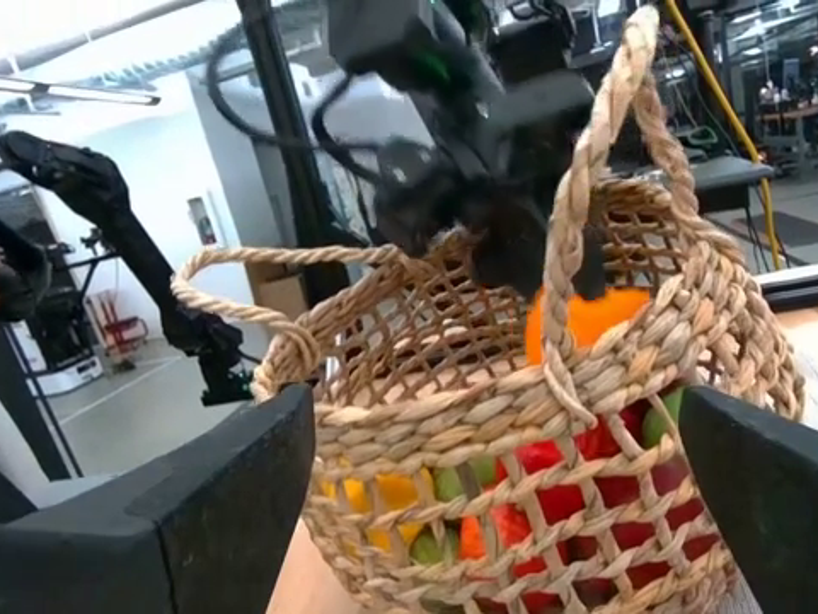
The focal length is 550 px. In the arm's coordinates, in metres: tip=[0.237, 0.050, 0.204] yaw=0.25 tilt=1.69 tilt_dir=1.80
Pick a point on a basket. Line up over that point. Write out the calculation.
Basket: pixel (476, 446)
Spot straight below the gripper: below the image
Offset right in the image ≈ -0.014 m
Offset up in the image ≈ 0.074 m
Image right, in the arm's axes = (cos(yaw), sin(yaw)) = (cos(0.25), sin(0.25)) = (0.969, 0.247)
Image up, in the arm's axes = (-sin(yaw), cos(yaw)) = (-0.247, 0.969)
Move = offset right * image right + offset up * image up = -0.014 * (0.969, 0.247) + 0.074 * (-0.247, 0.969) = (-0.032, 0.068) m
New position = tip + move = (0.237, 0.050) + (-0.032, 0.068) = (0.205, 0.118) m
Distance to move = sqrt((-0.032)^2 + 0.068^2) = 0.075 m
Lined up before moving (within 0.02 m)? 0.075 >= 0.02, so no
